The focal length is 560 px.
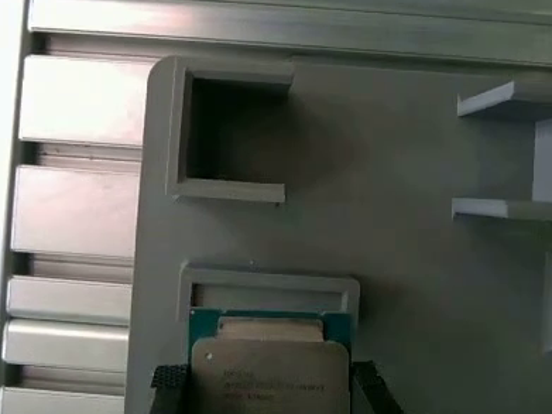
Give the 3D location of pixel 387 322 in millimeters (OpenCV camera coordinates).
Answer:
(38, 39, 198)

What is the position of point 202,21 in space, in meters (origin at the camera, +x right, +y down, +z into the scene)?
(-0.026, -0.066, 0.196)

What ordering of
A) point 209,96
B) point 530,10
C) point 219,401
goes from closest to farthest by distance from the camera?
point 219,401, point 209,96, point 530,10

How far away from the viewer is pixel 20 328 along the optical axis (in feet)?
0.649

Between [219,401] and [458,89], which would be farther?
[458,89]

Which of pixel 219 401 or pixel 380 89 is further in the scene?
pixel 380 89

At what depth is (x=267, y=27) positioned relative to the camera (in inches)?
7.78

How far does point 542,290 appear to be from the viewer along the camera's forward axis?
201mm

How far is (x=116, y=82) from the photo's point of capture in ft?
0.641

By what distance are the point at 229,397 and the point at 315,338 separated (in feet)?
0.091

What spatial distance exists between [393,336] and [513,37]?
0.376ft

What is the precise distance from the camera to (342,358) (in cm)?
15.6

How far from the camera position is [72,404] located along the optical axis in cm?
19.9

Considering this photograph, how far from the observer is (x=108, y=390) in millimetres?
201

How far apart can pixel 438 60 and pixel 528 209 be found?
69 millimetres

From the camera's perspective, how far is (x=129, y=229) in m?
0.198

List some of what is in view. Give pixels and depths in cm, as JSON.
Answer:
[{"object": "low grey stop", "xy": [273, 293], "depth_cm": 18.5}]
